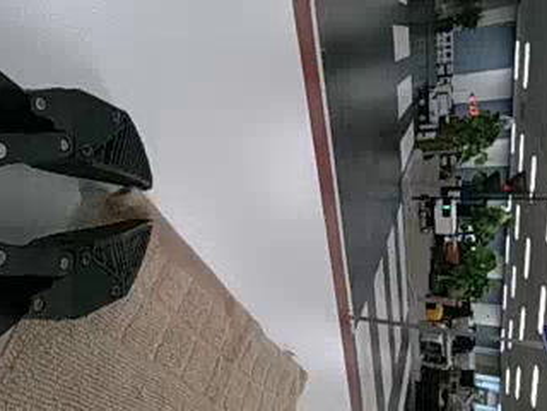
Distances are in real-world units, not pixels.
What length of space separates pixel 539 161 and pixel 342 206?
24.881 ft

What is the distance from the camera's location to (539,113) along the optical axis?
847.8cm

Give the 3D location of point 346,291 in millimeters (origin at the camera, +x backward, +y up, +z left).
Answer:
(-3524, -823, -692)

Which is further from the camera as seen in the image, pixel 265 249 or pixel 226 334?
pixel 265 249

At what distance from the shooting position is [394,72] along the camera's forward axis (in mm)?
5787

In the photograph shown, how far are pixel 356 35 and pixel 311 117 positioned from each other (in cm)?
167.3

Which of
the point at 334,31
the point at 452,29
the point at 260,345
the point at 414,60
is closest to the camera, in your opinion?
the point at 260,345

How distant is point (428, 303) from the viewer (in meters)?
9.065

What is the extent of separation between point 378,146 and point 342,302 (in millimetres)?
2210

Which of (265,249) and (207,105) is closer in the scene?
(207,105)

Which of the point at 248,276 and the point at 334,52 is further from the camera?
the point at 334,52

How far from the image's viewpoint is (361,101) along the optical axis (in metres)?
3.966

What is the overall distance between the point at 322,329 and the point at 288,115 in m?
0.276

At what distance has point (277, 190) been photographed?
0.372 meters

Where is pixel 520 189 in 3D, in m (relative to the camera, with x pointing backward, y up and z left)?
(-5.589, 0.249, -3.783)

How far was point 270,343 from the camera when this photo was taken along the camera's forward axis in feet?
1.130

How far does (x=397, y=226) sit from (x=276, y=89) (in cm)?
602.6

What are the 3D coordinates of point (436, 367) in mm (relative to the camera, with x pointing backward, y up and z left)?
(-7273, -3207, -3237)

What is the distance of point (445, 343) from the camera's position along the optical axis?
7.564 metres

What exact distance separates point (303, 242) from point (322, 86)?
266.8 centimetres

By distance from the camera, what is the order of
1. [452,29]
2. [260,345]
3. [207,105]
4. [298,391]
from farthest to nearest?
[452,29] → [298,391] → [260,345] → [207,105]

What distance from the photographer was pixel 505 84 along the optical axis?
39.713 ft

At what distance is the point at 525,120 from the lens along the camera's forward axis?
9.834 meters
